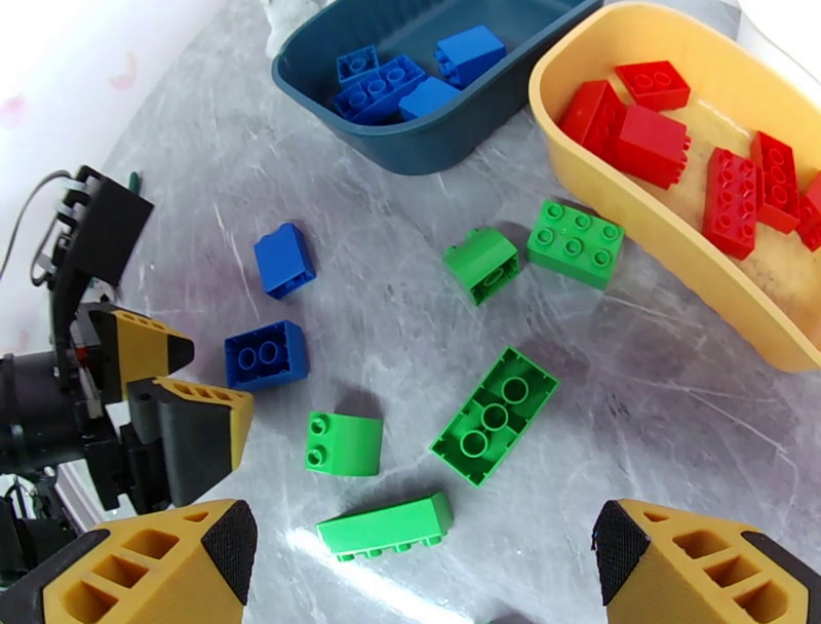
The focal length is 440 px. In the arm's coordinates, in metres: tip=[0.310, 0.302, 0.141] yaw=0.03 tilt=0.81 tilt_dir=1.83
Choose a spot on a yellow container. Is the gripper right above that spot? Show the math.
Yellow container: at (768, 306)
Spot straight below the gripper: (483, 486)
Gap right in the picture ~ 0.135 m
Gap up in the picture ~ 0.064 m
Picture right, in the arm's axes = (cos(yaw), sin(yaw)) = (cos(0.03), sin(0.03)) = (1.000, 0.030)
Picture up, in the arm's axes = (-sin(yaw), cos(yaw)) = (-0.030, 1.000)
Move = gap right * picture right + gap up * picture up = 0.135 * (1.000, 0.030) + 0.064 * (-0.030, 1.000) = (0.133, 0.068) m
Target = tip + move = (0.310, 0.302) + (0.133, 0.068) = (0.443, 0.370) m
Length of the move = sqrt(0.133**2 + 0.068**2) = 0.149 m
Lined up (within 0.02 m)? 0.149 >= 0.02, so no
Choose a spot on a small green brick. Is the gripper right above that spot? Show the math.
Small green brick: at (574, 243)
Spot straight below the gripper: (483, 486)
Gap right in the picture ~ 0.053 m
Gap up in the picture ~ 0.118 m
Picture right, in the arm's axes = (cos(yaw), sin(yaw)) = (cos(0.03), sin(0.03)) = (1.000, 0.030)
Picture up, in the arm's axes = (-sin(yaw), cos(yaw)) = (-0.030, 1.000)
Move = gap right * picture right + gap up * picture up = 0.053 * (1.000, 0.030) + 0.118 * (-0.030, 1.000) = (0.049, 0.120) m
Target = tip + move = (0.310, 0.302) + (0.049, 0.120) = (0.359, 0.422) m
Length of the move = sqrt(0.049**2 + 0.120**2) = 0.130 m
Lined up (within 0.02 m)? 0.130 >= 0.02, so no
